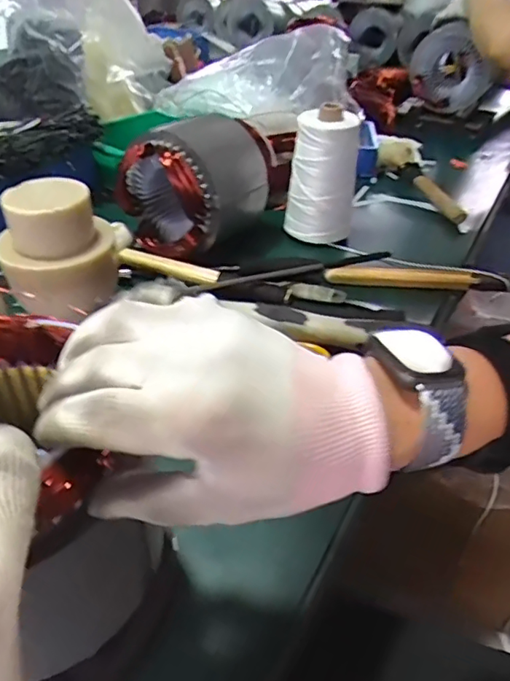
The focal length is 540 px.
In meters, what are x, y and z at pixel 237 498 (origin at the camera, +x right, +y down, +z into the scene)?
(-0.007, 0.064, 0.218)

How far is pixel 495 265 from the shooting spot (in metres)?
1.270

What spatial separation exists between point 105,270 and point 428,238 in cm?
50.6

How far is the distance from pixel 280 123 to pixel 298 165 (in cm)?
20.2

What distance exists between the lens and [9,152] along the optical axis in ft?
2.198

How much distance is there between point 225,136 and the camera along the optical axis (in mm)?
680

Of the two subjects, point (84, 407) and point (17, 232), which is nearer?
point (84, 407)

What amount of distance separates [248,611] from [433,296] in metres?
0.460

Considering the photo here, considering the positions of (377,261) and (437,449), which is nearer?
(437,449)

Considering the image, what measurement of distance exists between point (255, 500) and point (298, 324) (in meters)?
0.346

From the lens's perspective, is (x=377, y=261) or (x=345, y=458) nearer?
(x=345, y=458)

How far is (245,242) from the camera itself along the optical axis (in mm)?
749

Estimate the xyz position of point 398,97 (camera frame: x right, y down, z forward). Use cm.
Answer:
(37.7, -64.0, 141.2)

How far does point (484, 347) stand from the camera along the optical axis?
0.264m

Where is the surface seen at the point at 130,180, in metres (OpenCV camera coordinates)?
(-0.159, -0.203, 0.681)

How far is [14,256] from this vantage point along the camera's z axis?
508 millimetres

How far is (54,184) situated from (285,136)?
0.466 m

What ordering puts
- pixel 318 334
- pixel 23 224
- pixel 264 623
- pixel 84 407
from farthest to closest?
pixel 318 334 → pixel 23 224 → pixel 264 623 → pixel 84 407

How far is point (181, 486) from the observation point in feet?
0.724

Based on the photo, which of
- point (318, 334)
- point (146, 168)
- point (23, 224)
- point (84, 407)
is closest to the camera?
point (84, 407)

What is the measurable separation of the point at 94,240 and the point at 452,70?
4.100 feet

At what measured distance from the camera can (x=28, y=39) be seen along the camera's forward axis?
30.53 inches

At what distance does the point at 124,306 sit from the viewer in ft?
0.749
